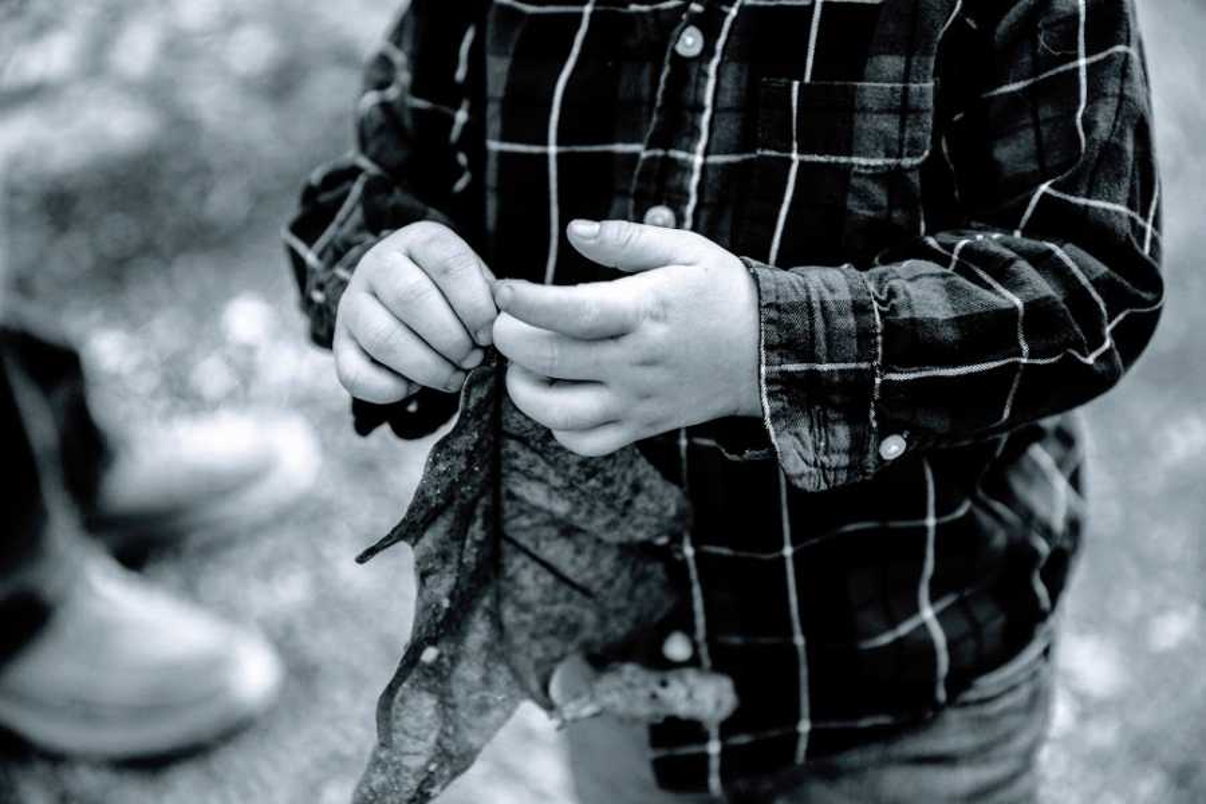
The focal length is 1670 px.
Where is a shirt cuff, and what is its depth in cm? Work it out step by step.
Pixel: (819, 371)
Opposite edges: (808, 270), (832, 487)
Apparent span = √((832 − 808)² + (487 − 270)²) = 218 px
Real span ≈ 7.8 cm
Distance = focal length × real span ÷ apparent span = 1670 × 7.8 ÷ 218 = 59.8 cm
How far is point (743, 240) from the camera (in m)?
0.648
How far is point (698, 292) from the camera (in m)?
0.569
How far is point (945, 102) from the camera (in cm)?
63.9
